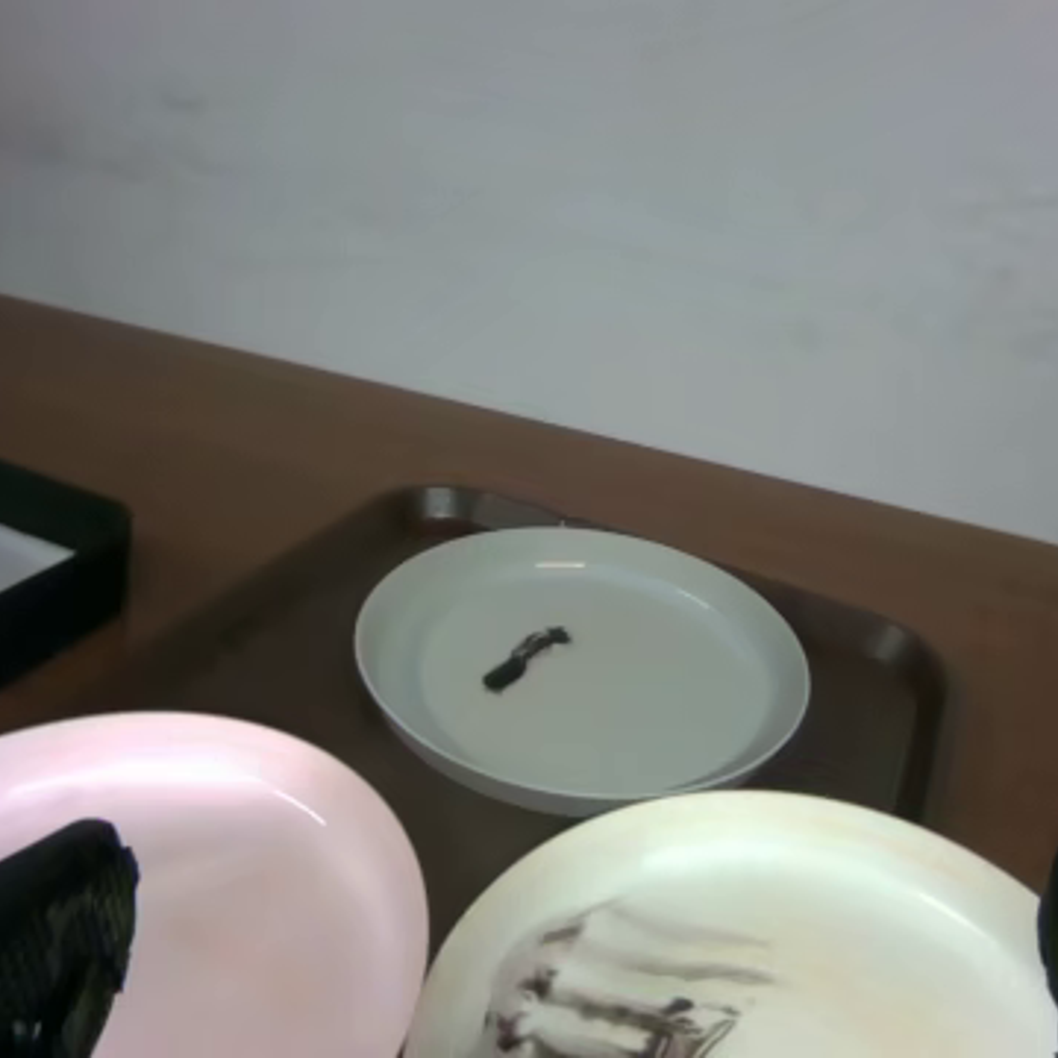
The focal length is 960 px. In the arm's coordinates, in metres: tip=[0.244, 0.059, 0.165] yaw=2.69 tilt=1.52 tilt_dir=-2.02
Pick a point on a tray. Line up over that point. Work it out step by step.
Tray: pixel (254, 662)
Going straight down, the gripper lands: below the image
Gap right in the image ≈ -0.121 m
Gap up in the image ≈ 0.254 m
Image right, in the arm's axes = (cos(yaw), sin(yaw)) = (cos(2.69), sin(2.69)) = (-0.900, 0.436)
Image up, in the arm's axes = (-sin(yaw), cos(yaw)) = (-0.436, -0.900)
Move = gap right * image right + gap up * image up = -0.121 * (-0.900, 0.436) + 0.254 * (-0.436, -0.900) = (-0.002, -0.281) m
New position = tip + move = (0.244, 0.059) + (-0.002, -0.281) = (0.242, -0.222) m
Distance to move = sqrt((-0.002)^2 + (-0.281)^2) = 0.281 m
Lined up before the move (within 0.02 m)? 0.281 >= 0.02, so no
